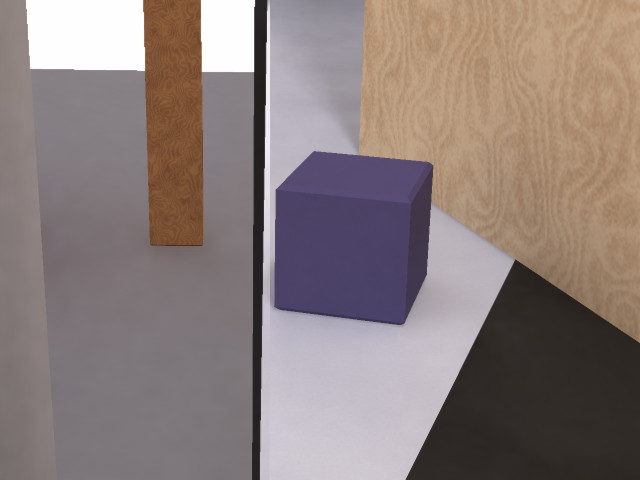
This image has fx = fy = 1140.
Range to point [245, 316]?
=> 97.2 inches.
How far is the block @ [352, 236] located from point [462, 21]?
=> 4.1 inches.
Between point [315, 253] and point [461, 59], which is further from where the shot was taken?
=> Point [461, 59].
